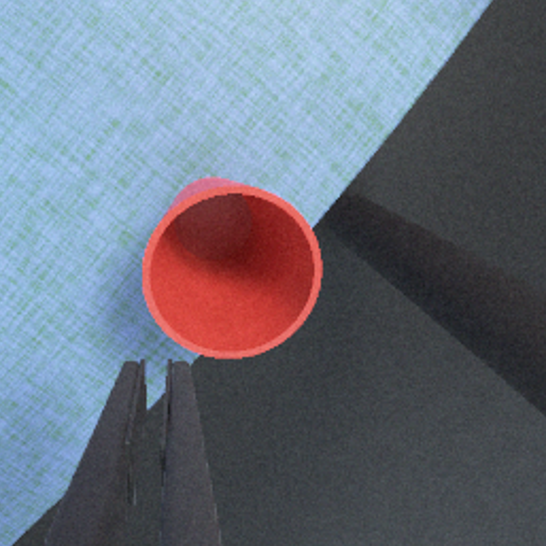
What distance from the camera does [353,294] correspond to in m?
1.116

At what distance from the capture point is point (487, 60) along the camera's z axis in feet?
3.397

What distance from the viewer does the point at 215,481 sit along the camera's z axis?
118.8cm

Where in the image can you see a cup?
[230, 268]

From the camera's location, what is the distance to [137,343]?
0.336 m
